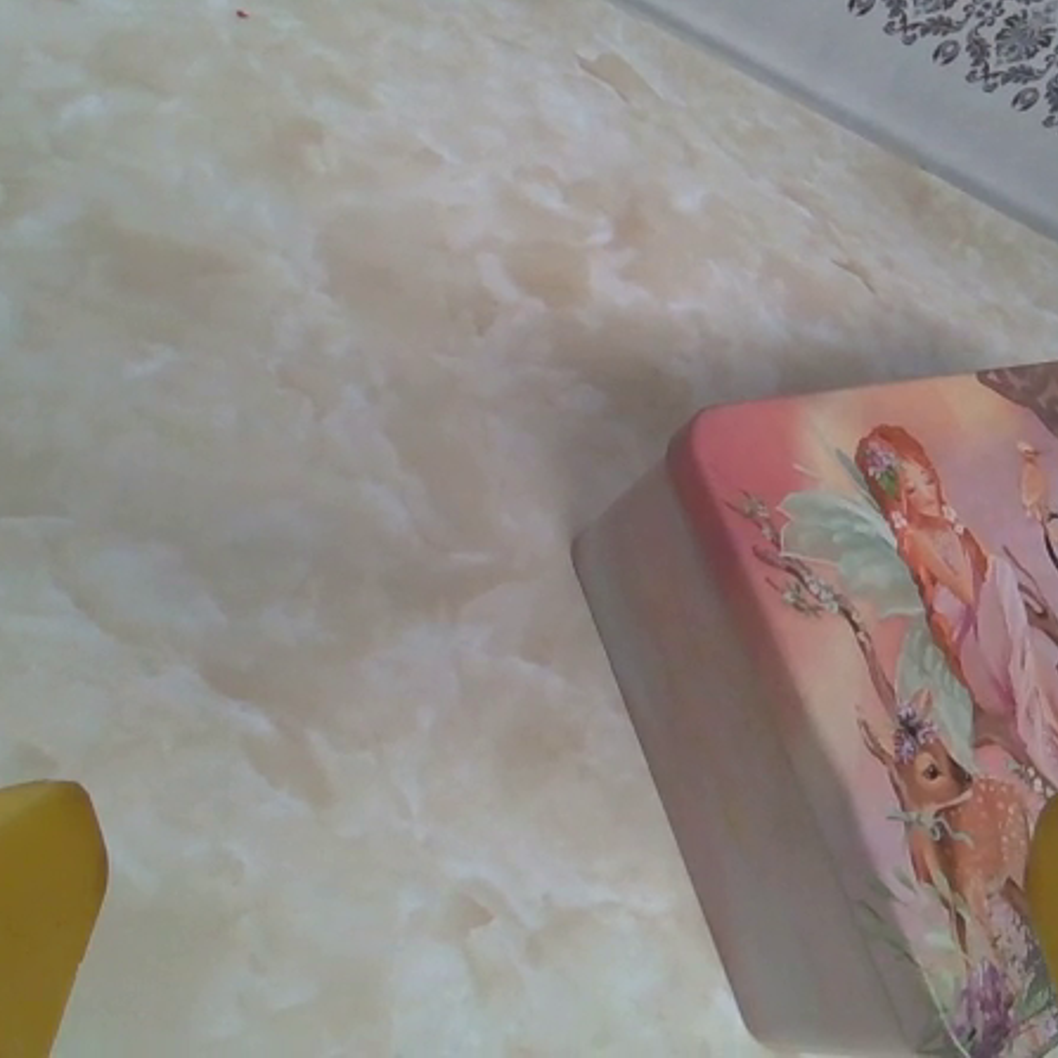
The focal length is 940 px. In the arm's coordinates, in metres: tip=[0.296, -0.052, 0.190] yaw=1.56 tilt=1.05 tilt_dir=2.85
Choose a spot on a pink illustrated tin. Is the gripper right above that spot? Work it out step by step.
Pink illustrated tin: at (952, 680)
Where the gripper would land: (255, 955)
Offset right in the image: about 0.160 m
Offset up in the image: about 0.069 m
Image right, in the arm's axes = (cos(yaw), sin(yaw)) = (cos(1.56), sin(1.56)) = (0.011, 1.000)
Image up, in the arm's axes = (-sin(yaw), cos(yaw)) = (-1.000, 0.011)
Move = offset right * image right + offset up * image up = 0.160 * (0.011, 1.000) + 0.069 * (-1.000, 0.011) = (-0.067, 0.161) m
Target = tip + move = (0.296, -0.052) + (-0.067, 0.161) = (0.229, 0.109) m
Distance to move = sqrt((-0.067)^2 + 0.161^2) = 0.174 m
Lined up (within 0.02 m)? 0.174 >= 0.02, so no
